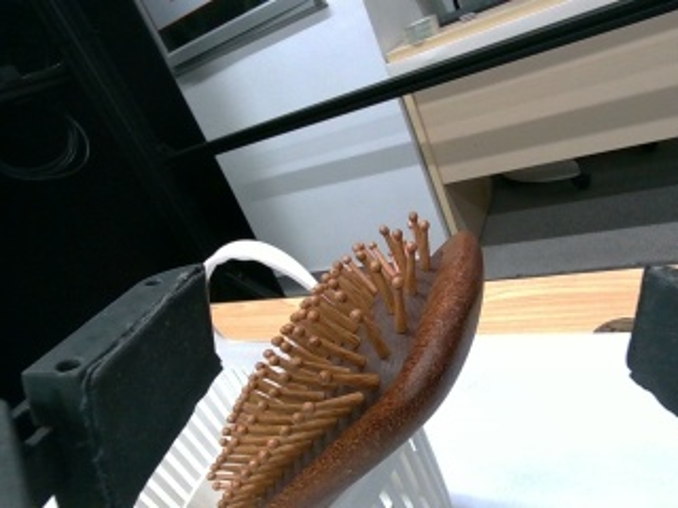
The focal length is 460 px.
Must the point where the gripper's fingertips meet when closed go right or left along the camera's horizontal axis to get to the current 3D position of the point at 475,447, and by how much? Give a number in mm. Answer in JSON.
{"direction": "right", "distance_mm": 59}

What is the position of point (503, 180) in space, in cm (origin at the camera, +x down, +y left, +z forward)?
(-32.3, -72.6, 197.5)

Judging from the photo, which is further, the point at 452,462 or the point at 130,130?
the point at 130,130

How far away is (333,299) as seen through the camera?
0.132m

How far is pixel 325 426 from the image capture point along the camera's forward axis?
11.6 cm

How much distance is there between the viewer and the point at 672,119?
1060 millimetres

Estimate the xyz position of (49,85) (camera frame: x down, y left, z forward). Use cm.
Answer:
(-46.0, 78.5, 131.9)

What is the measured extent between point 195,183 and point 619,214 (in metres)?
1.367

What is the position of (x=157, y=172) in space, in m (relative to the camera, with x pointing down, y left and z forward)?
(-0.245, 0.539, 1.428)

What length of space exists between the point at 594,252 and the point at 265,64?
44.65 inches

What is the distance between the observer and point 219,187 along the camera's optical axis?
1492 mm

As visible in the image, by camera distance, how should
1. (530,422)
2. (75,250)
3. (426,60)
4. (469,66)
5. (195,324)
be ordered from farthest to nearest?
(75,250) → (426,60) → (469,66) → (530,422) → (195,324)

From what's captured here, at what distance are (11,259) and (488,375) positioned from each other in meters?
1.372

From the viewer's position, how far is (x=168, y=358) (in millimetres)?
80

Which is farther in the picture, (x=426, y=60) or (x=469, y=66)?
(x=426, y=60)

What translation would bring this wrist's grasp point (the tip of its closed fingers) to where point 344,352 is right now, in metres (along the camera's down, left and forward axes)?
(0.018, 0.017, 0.005)

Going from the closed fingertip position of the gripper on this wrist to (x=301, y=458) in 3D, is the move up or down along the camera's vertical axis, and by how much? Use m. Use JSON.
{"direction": "down", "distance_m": 0.048}

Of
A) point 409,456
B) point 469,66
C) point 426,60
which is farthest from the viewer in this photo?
point 426,60

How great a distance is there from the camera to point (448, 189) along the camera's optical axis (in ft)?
4.772

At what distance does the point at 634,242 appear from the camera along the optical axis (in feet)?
4.195

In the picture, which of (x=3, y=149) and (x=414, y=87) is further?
(x=3, y=149)

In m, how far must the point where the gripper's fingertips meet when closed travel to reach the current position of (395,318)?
0.012

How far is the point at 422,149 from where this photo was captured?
4.498 feet

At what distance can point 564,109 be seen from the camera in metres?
1.145

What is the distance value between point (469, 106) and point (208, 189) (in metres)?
0.836

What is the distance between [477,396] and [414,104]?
3.770 feet

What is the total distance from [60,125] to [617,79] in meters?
1.508
